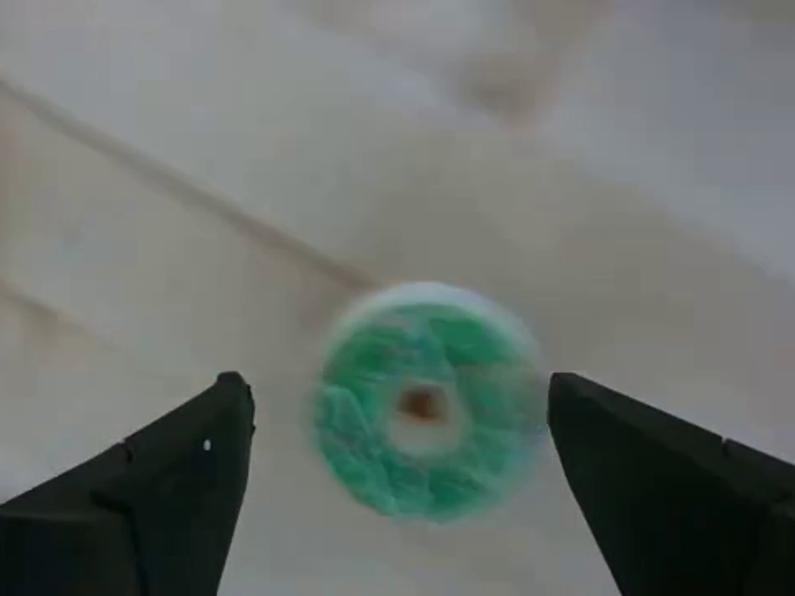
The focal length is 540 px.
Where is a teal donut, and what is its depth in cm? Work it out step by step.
Location: (436, 345)
Endpoints: (429, 303), (429, 519)
Span in pixels = 519 - 303 = 216 px
Real span ≈ 4.5 cm
Distance = focal length × real span / span in pixels = 540 × 4.5 / 216 = 11.2 cm
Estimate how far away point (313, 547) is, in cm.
13.4
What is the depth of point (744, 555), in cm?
6.0
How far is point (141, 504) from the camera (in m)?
0.061
